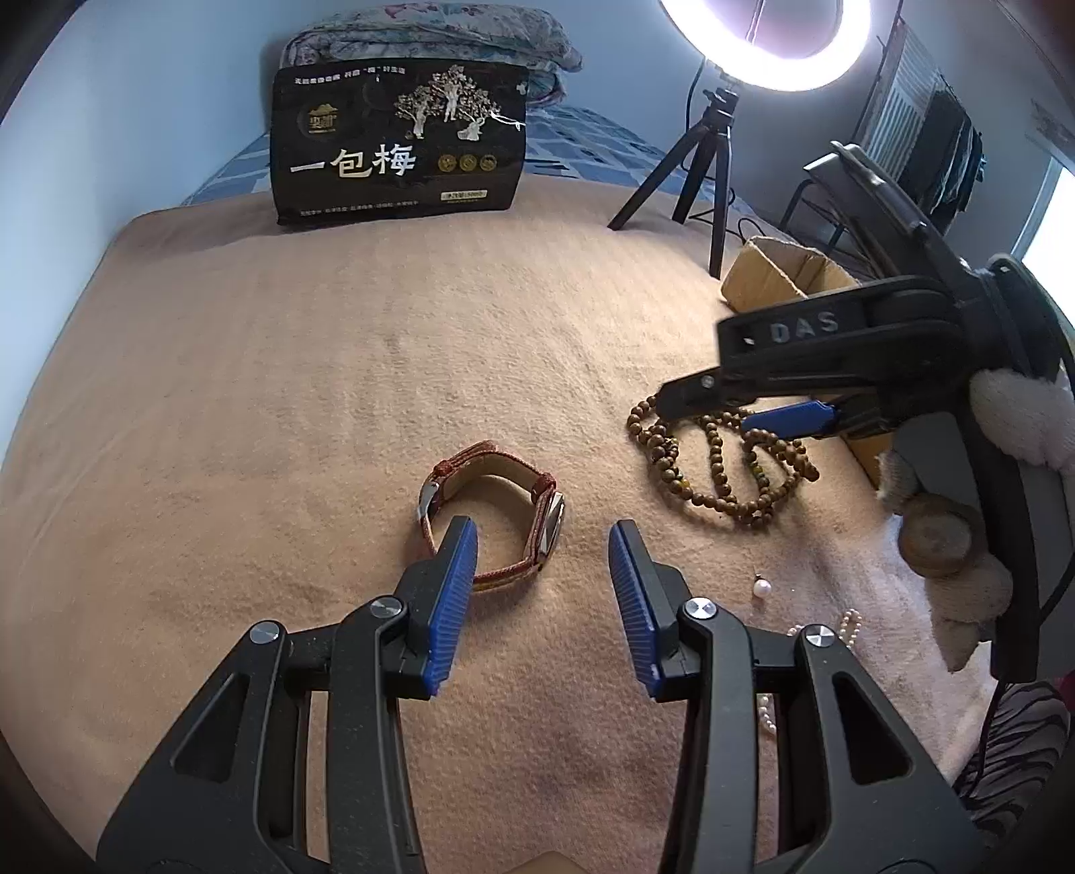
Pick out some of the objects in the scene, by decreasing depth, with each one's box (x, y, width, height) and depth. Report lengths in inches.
black tripod: [609, 88, 130, 190]; 12.7 in
cardboard box: [722, 237, 170, 250]; 11.1 in
black snack package: [270, 58, 258, 167]; 10.8 in
brown wooden bead necklace: [627, 397, 193, 131]; 8.0 in
brown leather wristwatch: [417, 441, 148, 150]; 6.5 in
white pearl necklace: [757, 609, 105, 128]; 6.5 in

